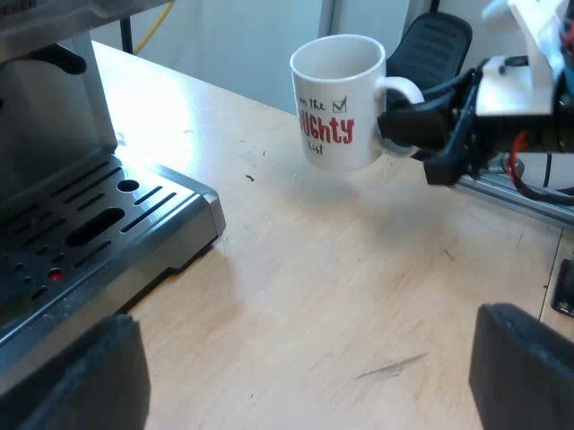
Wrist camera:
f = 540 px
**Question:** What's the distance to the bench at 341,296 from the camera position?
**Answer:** 483 mm.

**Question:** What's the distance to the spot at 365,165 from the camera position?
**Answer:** 495 mm.

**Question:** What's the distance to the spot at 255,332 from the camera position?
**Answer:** 442 mm.

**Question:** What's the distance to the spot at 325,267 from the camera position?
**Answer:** 510 mm.

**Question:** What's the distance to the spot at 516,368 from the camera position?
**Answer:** 99 mm.

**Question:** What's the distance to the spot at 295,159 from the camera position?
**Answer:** 648 mm.

